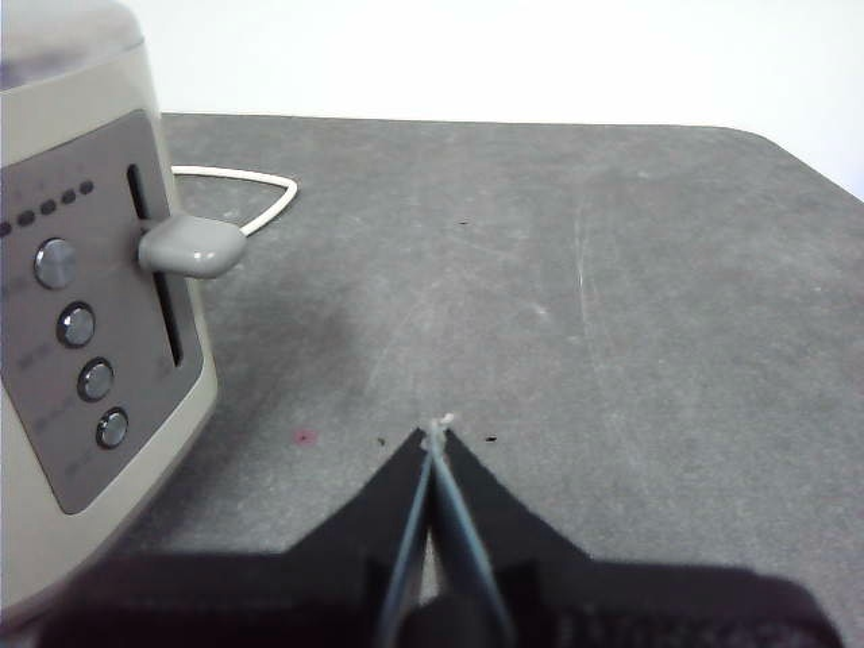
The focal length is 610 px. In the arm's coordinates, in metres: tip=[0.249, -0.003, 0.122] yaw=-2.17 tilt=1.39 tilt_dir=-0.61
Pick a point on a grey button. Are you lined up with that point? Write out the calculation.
Grey button: at (112, 425)
Going straight down, the gripper lands: below the picture
Offset right in the picture ≈ -0.108 m
Offset up in the picture ≈ 0.056 m
Picture right, in the arm's axes = (cos(yaw), sin(yaw)) = (cos(-2.17), sin(-2.17)) = (-0.564, -0.826)
Picture up, in the arm's axes = (-sin(yaw), cos(yaw)) = (0.826, -0.564)
Move = offset right × picture right + offset up × picture up = -0.108 × (-0.564, -0.826) + 0.056 × (0.826, -0.564) = (0.107, 0.058) m
Target = tip + move = (0.249, -0.003) + (0.107, 0.058) = (0.356, 0.055) m
Length of the move = √(0.107² + 0.058²) = 0.122 m
Lined up (within 0.02 m)? 0.122 ≥ 0.02, so no
